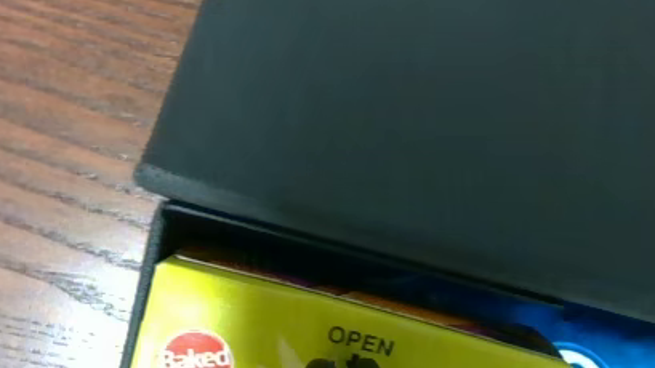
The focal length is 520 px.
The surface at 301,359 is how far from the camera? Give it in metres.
0.093m

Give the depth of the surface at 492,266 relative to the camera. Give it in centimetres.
9.1cm

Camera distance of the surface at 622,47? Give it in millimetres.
109mm

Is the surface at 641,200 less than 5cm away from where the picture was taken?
no

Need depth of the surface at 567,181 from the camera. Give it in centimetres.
9.8cm

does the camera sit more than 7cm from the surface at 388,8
yes

